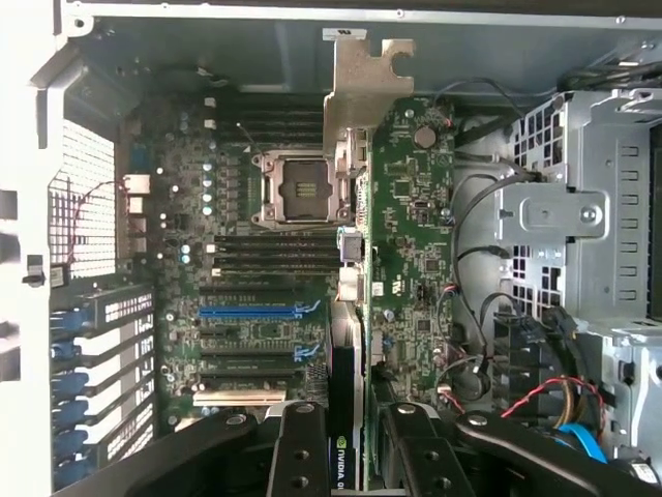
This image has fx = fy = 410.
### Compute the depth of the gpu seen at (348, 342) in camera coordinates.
It's 6 in away.

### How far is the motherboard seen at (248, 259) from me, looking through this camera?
Somewhere near 15 in.

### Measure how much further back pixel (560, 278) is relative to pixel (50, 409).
Pixel (560, 278) is farther by 3 in.

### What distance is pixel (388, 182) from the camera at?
Roughly 15 in.

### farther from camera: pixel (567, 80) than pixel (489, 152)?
no

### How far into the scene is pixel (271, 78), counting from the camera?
Maybe 14 in.

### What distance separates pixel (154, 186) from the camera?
Its depth is about 15 in.

